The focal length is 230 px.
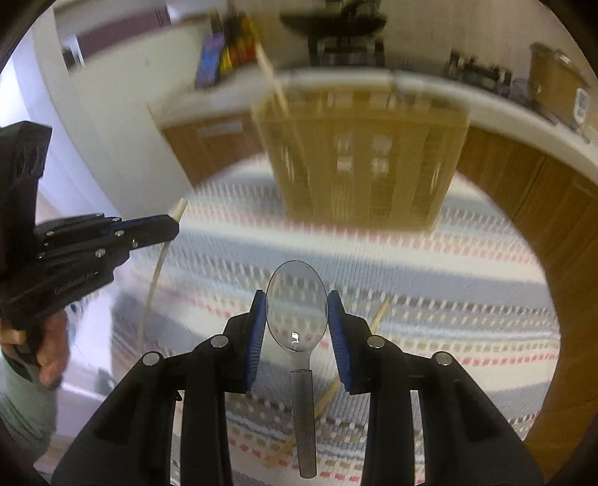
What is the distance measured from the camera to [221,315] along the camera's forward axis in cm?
23.6

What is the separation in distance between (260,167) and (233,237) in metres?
0.154

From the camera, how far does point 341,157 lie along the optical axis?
0.191 meters

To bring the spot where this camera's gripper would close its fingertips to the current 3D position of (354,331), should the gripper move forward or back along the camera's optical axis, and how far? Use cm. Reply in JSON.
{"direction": "back", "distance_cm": 4.2}

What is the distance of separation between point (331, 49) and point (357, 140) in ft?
1.813

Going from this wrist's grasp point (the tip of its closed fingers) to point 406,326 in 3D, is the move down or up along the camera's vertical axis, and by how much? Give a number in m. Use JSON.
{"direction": "down", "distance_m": 0.043}

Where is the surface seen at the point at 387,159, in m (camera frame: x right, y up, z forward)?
(0.077, 0.073, 0.180)

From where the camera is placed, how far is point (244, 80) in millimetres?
466

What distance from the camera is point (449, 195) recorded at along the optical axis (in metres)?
0.269

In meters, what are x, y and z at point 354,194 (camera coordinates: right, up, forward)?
(0.057, 0.049, 0.226)

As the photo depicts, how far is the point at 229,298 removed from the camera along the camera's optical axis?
0.808 ft

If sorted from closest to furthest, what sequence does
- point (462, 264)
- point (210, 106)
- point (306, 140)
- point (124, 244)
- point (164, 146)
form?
point (124, 244) < point (306, 140) < point (462, 264) < point (210, 106) < point (164, 146)

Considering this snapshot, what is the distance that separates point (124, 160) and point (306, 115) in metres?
0.559

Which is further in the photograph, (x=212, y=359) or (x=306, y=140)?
(x=306, y=140)

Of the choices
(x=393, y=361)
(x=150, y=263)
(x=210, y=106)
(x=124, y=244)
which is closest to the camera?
(x=393, y=361)

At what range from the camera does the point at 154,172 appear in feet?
1.834

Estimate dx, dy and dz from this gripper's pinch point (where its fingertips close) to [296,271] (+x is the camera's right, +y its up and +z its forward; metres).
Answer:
(-0.002, 0.019, 0.011)

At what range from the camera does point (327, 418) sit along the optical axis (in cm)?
15.9

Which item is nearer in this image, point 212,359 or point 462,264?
point 212,359

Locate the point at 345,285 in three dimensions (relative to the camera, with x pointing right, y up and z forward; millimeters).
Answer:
(49, -43, 232)

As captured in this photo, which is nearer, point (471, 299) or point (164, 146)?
point (471, 299)

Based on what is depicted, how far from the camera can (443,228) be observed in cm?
24.5

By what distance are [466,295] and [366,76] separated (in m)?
0.403

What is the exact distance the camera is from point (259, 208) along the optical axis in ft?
1.053

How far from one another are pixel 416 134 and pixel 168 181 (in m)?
0.691

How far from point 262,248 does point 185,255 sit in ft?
0.384

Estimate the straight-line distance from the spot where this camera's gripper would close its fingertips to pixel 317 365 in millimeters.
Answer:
98
